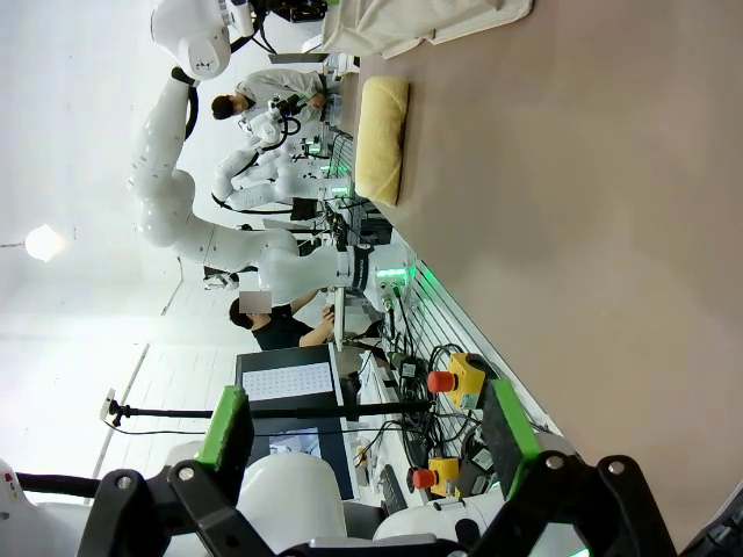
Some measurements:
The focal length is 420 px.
[request] Does the yellow towel fit in 5.8 inches of space side to side? Yes or no?
[reply] Yes.
[request] Report the depth value at the yellow towel. I need it in inches.
[reply] The camera sees the yellow towel at a depth of 26.6 inches.
